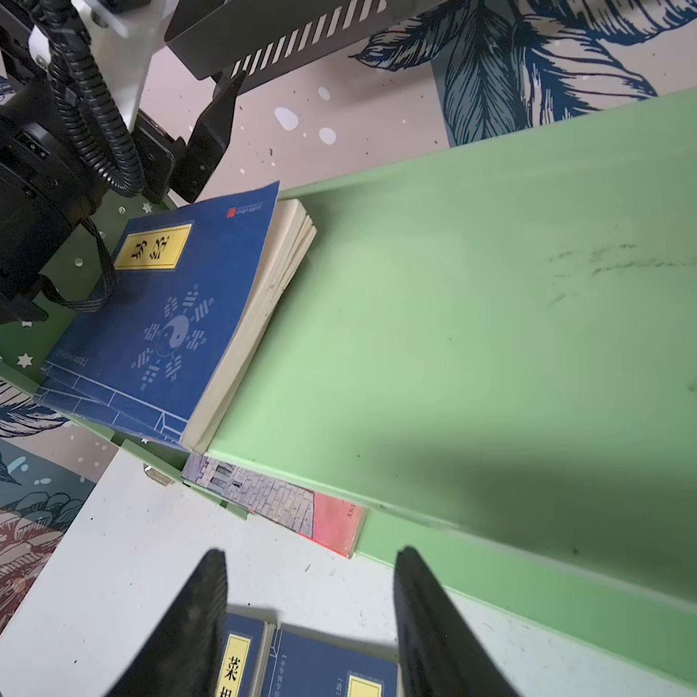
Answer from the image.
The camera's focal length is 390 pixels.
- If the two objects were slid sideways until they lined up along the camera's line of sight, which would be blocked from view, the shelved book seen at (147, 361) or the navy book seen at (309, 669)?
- the navy book
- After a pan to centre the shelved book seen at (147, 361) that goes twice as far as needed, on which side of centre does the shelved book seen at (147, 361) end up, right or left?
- right
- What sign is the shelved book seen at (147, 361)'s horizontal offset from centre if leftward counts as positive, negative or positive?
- positive
